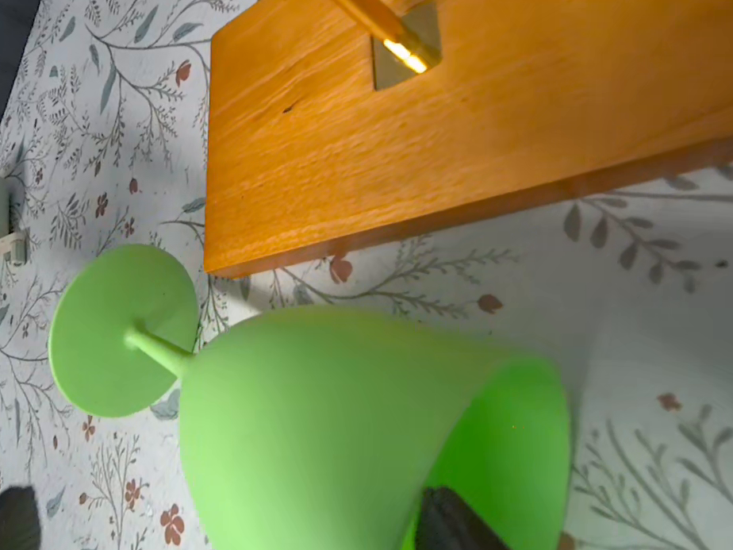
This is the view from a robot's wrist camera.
Input: Figure out whether point (x=127, y=459) or point (x=635, y=117) is nearer the camera.
Output: point (x=635, y=117)
Input: Point (x=97, y=197) is how far from the camera, in centimeters?
Output: 34.0
Input: Quick one: depth of point (x=161, y=544), in centimeters?
Output: 24.9
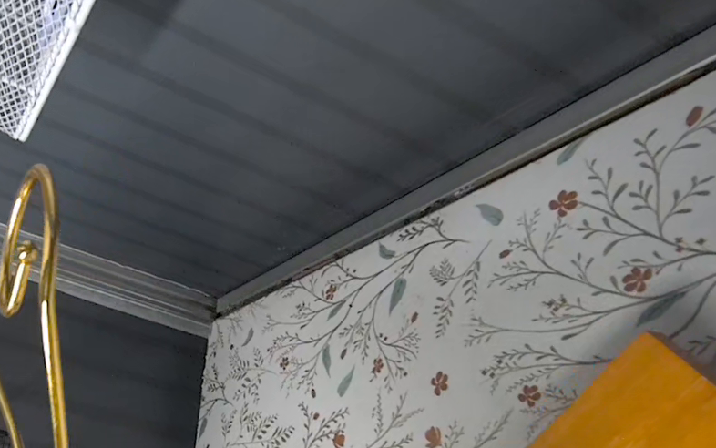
Input: Figure out whether point (x=323, y=111) or point (x=618, y=361) is nearer the camera.
Output: point (x=618, y=361)
Input: Point (x=8, y=141) is how far from the camera, in centimeters?
Output: 56.1
Input: Quick one: depth of point (x=692, y=445), in centimeters?
Output: 35.2
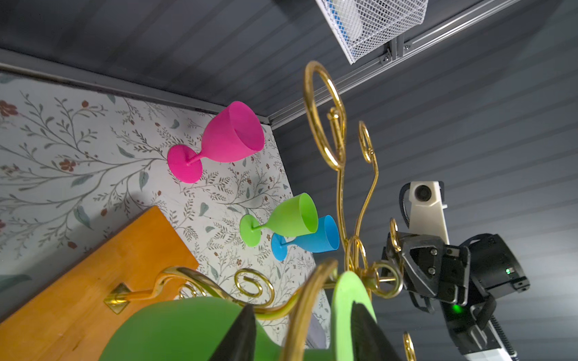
Input: Figure out whether point (x=425, y=290) or point (x=70, y=152) is nearer the camera.
Output: point (x=425, y=290)
Input: Point (x=388, y=331) is how far from the camera, in centimeters?
Output: 77.2
Input: Quick one: depth of point (x=212, y=212), in centimeters?
Output: 48.8
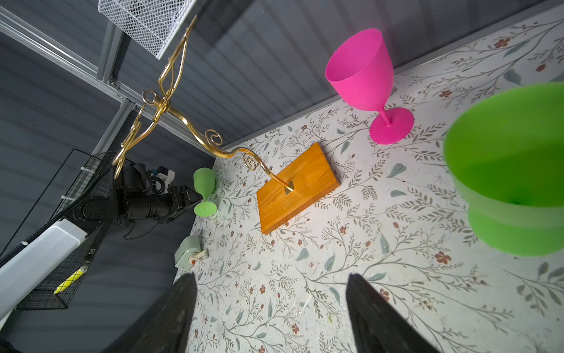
Input: Figure out whether point (x=486, y=167) or point (x=359, y=180) is nearer the camera.
Output: point (x=486, y=167)
Input: Point (x=315, y=296) is how far from the camera, in centimeters?
Output: 34.4
Input: Quick one: depth of point (x=179, y=338), in centimeters?
Output: 8.0
